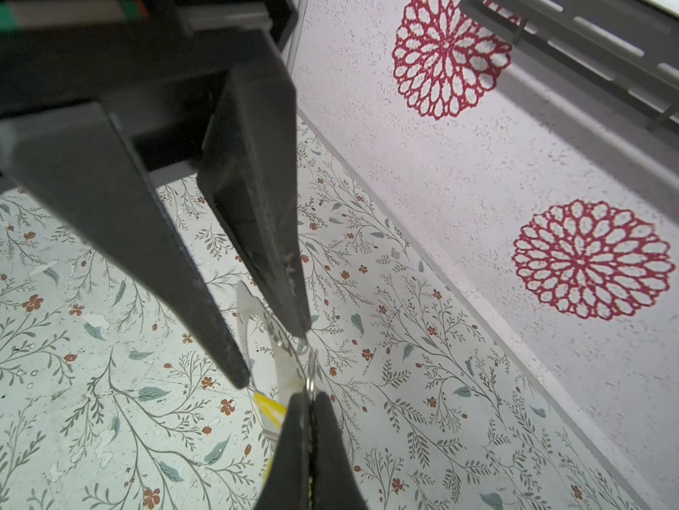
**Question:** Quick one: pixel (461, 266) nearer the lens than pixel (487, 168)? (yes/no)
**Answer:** no

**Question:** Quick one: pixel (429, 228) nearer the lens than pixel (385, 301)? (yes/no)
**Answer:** no

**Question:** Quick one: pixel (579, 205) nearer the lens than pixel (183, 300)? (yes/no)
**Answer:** no

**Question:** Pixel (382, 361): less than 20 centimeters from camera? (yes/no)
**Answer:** no

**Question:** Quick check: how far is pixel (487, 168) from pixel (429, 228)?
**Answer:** around 15.3 centimeters

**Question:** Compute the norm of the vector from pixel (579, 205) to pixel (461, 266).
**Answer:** around 20.2 centimeters

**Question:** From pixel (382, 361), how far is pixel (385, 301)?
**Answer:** around 9.6 centimeters

